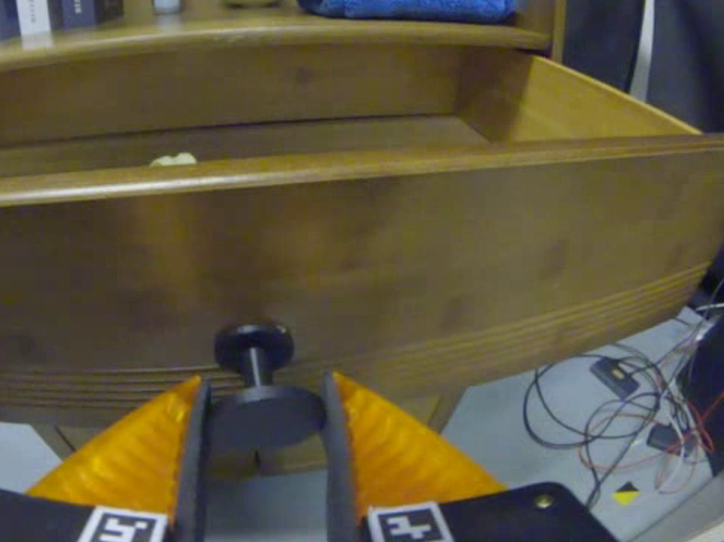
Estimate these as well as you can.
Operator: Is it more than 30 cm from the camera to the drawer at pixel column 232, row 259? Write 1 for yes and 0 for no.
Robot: 0
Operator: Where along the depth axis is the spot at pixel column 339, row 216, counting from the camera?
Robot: It's about 14.3 cm away.
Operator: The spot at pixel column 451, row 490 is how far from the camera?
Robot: Approximately 9.1 cm.
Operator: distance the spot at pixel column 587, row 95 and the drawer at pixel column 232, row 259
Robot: I get 28.3 cm.
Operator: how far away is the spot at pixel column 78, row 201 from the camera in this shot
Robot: Depth: 11.8 cm.
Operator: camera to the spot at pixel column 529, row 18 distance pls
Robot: Approximately 33.8 cm.
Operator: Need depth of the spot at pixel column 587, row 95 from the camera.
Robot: 29.5 cm, roughly.
